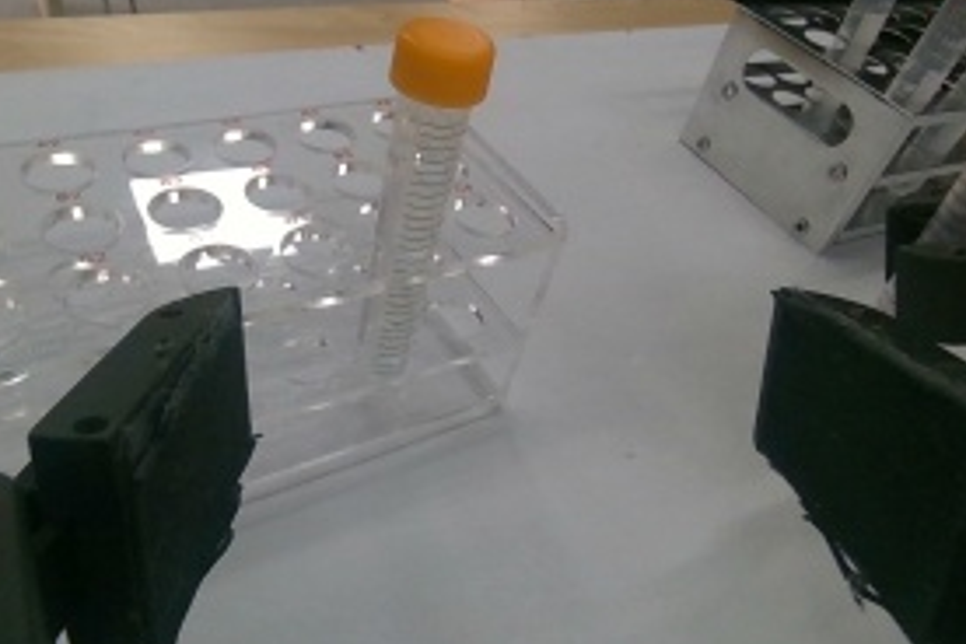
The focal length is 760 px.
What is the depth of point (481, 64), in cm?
15.4
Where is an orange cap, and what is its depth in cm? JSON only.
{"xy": [446, 50], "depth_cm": 15.2}
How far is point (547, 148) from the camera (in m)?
0.376
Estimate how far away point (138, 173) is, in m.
0.190
